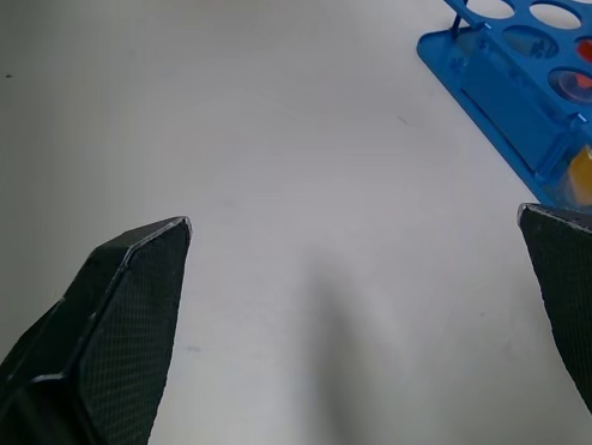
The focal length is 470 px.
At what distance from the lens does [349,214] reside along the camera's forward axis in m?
0.214

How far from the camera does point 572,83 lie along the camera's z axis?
8.75 inches

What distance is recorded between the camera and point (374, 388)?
170 millimetres

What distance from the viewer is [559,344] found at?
0.083 meters

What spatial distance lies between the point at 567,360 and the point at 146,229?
0.257 feet

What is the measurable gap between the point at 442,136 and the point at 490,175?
0.033m

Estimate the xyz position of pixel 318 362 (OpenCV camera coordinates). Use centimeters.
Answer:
(0.8, 5.0, 17.4)

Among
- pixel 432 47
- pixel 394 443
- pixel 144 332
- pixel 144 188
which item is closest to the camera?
pixel 144 332

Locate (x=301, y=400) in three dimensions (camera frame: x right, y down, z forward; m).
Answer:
(0.002, 0.061, 0.165)

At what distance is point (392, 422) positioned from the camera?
0.163 m

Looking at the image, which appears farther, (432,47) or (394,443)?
(432,47)

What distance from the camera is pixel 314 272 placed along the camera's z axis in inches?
7.66

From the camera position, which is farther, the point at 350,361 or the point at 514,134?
the point at 514,134

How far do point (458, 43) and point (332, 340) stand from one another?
215 mm

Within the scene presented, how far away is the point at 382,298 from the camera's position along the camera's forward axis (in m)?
0.190

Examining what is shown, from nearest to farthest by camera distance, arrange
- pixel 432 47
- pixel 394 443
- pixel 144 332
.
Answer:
pixel 144 332
pixel 394 443
pixel 432 47

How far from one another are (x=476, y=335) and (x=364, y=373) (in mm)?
47

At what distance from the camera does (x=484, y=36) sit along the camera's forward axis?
0.794 ft

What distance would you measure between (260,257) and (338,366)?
5.4 centimetres

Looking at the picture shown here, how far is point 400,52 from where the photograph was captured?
11.52 inches

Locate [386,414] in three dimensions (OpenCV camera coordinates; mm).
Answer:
(31, 66, 165)

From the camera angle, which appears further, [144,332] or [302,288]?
[302,288]

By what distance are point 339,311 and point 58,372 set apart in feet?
0.452
